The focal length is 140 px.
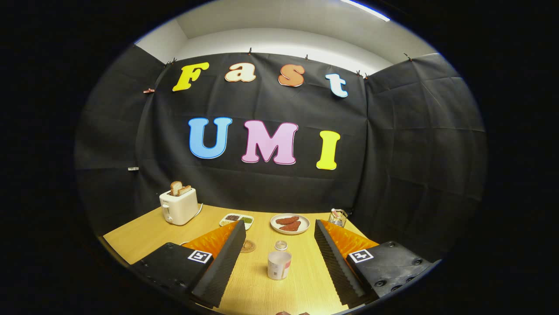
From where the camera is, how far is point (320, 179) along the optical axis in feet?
3.218

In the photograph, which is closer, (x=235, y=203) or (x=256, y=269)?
(x=256, y=269)

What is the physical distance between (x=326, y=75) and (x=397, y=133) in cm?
79.1

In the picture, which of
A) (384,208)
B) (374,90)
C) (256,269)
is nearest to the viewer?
(256,269)

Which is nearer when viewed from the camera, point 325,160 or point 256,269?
point 256,269

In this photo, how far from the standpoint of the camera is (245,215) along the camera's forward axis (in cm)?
72.7

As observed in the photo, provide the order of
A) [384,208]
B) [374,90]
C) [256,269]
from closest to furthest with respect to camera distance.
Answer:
1. [256,269]
2. [384,208]
3. [374,90]

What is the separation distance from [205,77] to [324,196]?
1.424m

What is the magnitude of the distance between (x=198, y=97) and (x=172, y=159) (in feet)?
1.826

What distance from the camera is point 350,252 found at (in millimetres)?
72

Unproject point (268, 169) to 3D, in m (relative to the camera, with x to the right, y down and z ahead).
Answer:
(-0.096, 0.049, 0.924)

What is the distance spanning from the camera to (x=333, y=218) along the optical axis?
2.108 feet

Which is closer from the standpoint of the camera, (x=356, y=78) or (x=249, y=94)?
(x=249, y=94)

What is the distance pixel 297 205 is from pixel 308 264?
593 mm

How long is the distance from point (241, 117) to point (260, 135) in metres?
0.196

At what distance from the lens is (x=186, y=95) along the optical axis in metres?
0.799

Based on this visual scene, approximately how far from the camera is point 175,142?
2.662 ft

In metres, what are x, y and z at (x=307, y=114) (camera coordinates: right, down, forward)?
(0.171, -0.397, 0.953)

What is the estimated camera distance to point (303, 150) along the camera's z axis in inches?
37.53

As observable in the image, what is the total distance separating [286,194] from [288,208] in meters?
0.128

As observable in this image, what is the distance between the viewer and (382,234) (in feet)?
2.394

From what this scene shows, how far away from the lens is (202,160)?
85.7cm

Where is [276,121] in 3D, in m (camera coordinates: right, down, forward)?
(-0.046, -0.321, 0.921)
